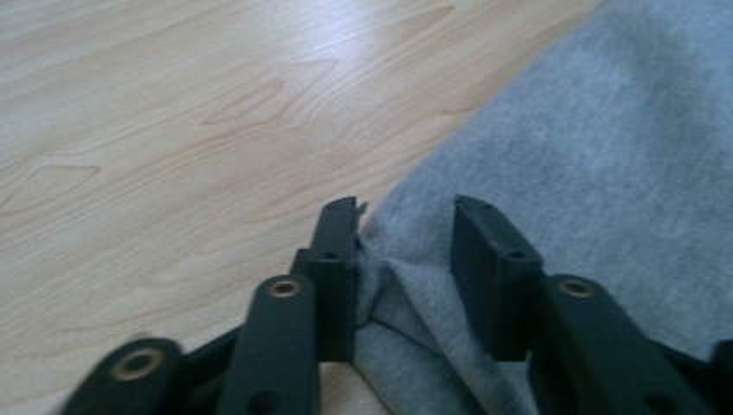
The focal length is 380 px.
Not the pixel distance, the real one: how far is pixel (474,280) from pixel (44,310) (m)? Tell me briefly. Straight-line distance, pixel (474,280) to pixel (44,310): 0.116 metres.
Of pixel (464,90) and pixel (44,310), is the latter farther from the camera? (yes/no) No
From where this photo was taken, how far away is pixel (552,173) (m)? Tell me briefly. The scene depth at pixel (552,173) is 0.111 metres.
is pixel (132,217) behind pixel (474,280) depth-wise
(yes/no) Yes
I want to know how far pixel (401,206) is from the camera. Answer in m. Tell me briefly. Pixel (401,206) has a depth from the camera of 0.100 metres.
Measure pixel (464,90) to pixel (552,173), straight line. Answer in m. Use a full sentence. A string stretched from pixel (464,90) to pixel (552,173) would measure 0.061 metres.
